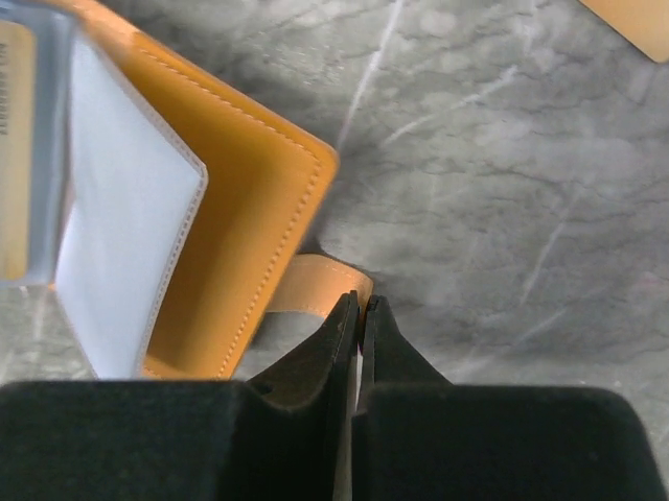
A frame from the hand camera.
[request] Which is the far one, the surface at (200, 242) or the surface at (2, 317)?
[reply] the surface at (2, 317)
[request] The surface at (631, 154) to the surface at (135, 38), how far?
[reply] approx. 5.5 inches
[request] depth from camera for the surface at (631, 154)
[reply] approx. 5.0 inches
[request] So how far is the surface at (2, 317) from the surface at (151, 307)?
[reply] approx. 5.1 inches
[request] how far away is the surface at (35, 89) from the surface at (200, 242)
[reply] approx. 2.2 inches
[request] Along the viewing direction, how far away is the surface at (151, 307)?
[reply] approx. 4.3 inches
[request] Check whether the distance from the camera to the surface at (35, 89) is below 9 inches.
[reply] yes
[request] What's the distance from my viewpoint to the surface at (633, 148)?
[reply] approx. 5.0 inches
